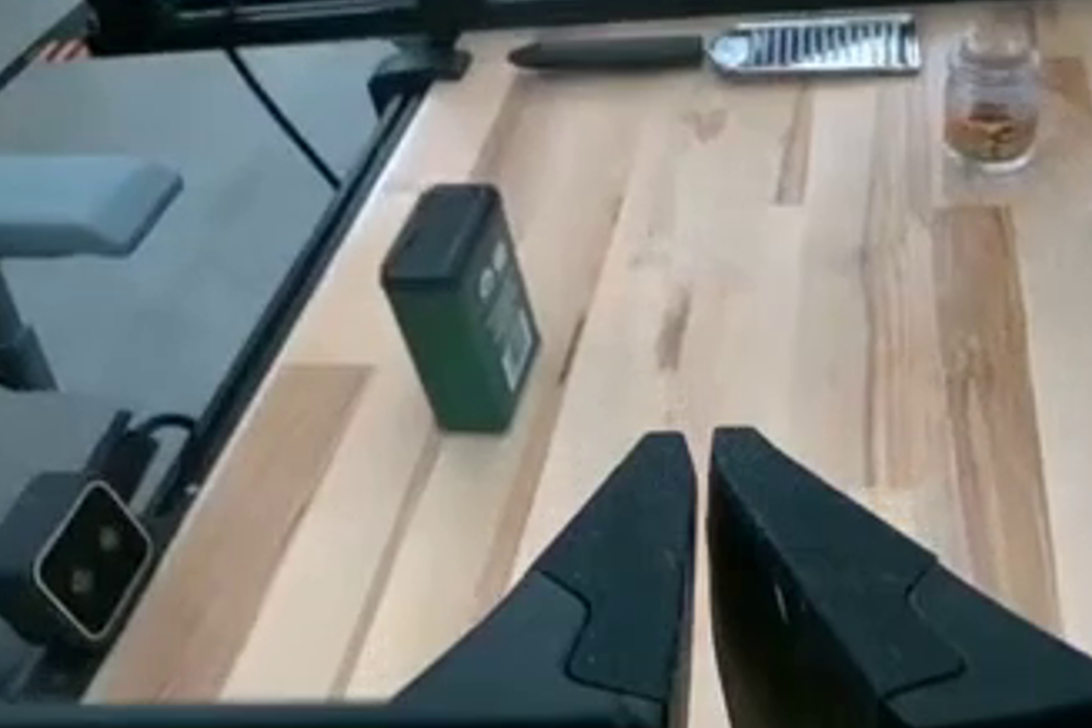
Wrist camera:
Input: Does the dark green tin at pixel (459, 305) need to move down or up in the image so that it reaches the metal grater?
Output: up
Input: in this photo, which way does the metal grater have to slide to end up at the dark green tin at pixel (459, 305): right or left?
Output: left
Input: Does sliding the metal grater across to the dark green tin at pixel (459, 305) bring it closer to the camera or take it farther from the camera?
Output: closer
